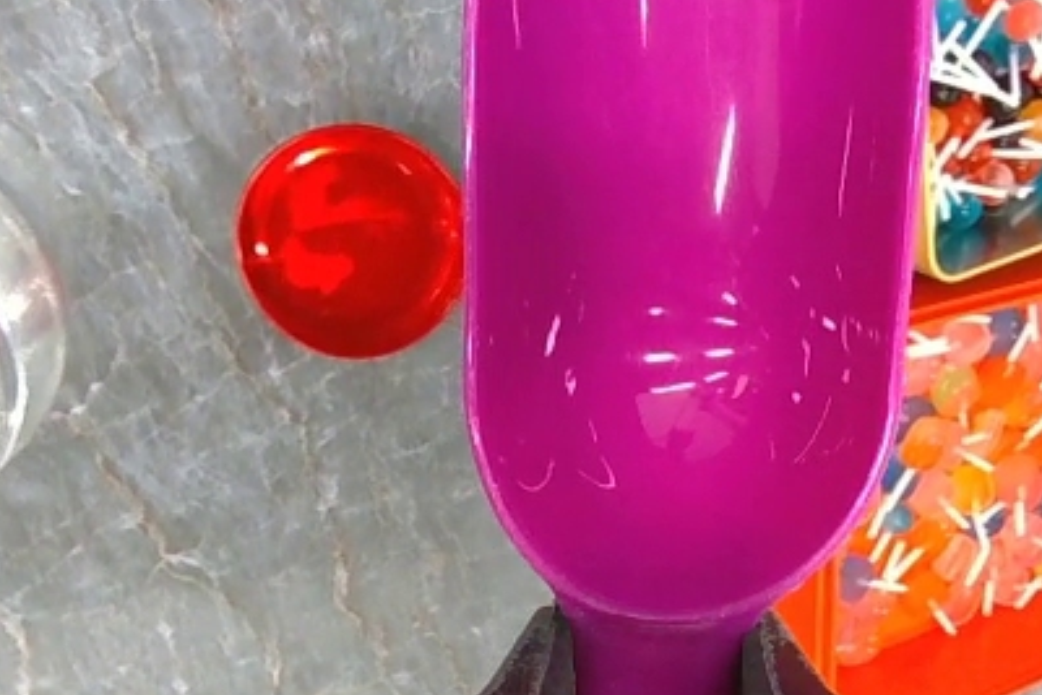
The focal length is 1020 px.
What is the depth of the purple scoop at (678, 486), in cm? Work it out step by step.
True size ≈ 4.8 cm
Edges: (488, 486), (868, 486)
Size in the image = 868 - 488 = 380 px
Depth = focal length × true size / size in the image = 1020 × 4.8 / 380 = 12.9 cm
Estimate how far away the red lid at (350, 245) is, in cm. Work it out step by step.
True size ≈ 6.4 cm
Edges: (350, 126), (350, 357)
Size in the image = 357 - 126 = 231 px
Depth = focal length × true size / size in the image = 1020 × 6.4 / 231 = 28.3 cm
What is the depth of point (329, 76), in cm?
27.4
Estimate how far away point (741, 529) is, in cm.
12.7
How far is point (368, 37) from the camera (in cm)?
27.5
